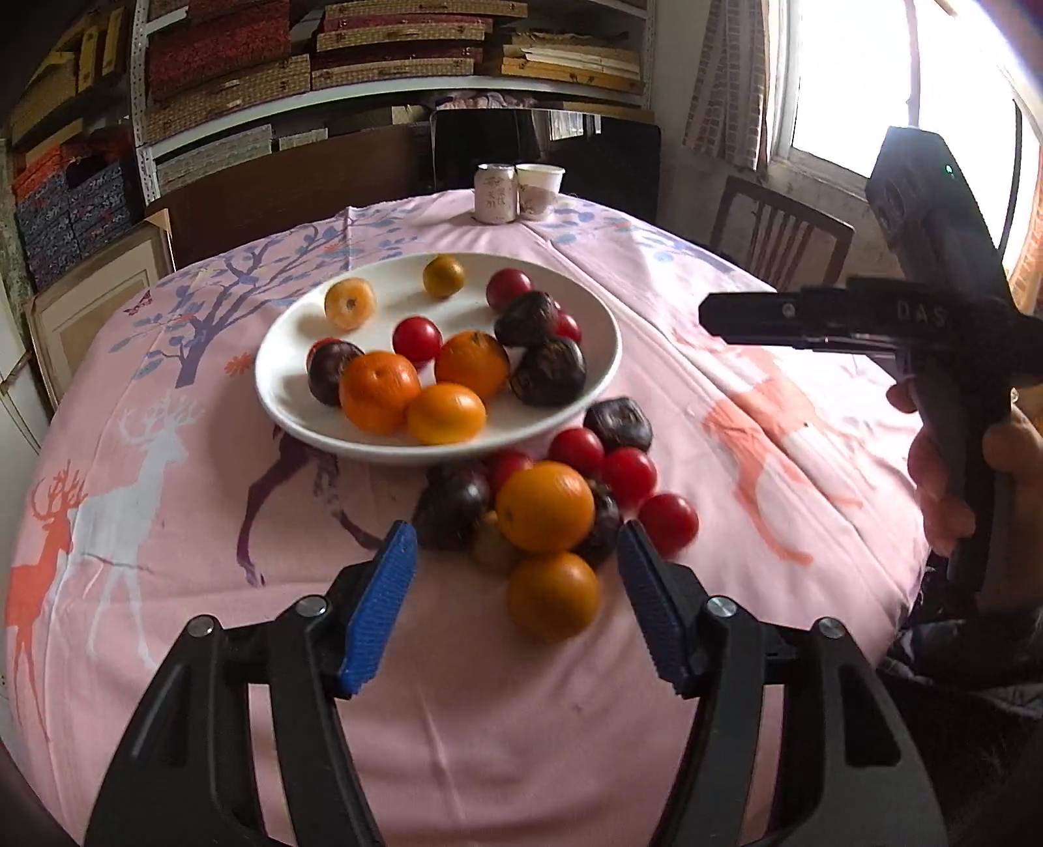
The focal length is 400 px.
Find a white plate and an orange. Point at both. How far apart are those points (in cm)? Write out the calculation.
White plate: at (280, 374), depth ~ 24.2 cm
Orange: at (545, 507), depth ~ 14.4 cm
Difference in the image plane ~ 18.6 cm
Depth difference = 24.2 - 14.4 = 9.8 cm
Straight-line distance = sqrt(difference in the image plane**2 + depth difference**2) = sqrt(18.6**2 + 9.8**2) = 21.0 cm
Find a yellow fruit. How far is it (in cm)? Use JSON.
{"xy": [443, 275], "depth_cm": 32.2}
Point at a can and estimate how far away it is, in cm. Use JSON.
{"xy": [494, 180], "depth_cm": 49.9}
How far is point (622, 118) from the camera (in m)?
1.22
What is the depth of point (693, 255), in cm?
47.0
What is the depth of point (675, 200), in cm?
142.5
